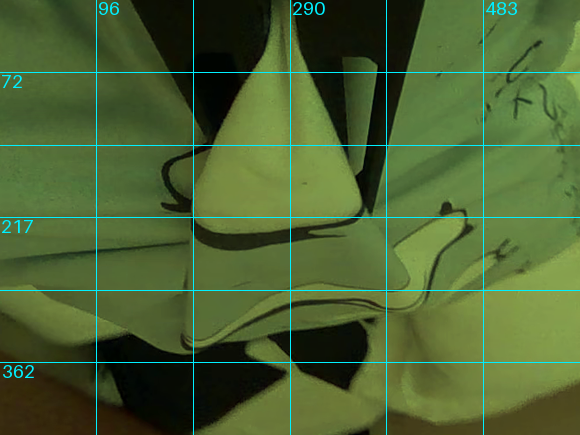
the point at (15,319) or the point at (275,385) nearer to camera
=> The point at (15,319)
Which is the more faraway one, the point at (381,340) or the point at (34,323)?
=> The point at (381,340)
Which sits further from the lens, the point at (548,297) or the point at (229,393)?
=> The point at (229,393)
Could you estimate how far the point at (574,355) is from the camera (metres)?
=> Around 1.006 metres
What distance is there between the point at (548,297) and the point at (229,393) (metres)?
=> Around 0.600 metres
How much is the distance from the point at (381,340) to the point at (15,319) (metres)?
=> Around 0.637 metres
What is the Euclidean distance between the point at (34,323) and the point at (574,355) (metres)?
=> Around 0.902 metres
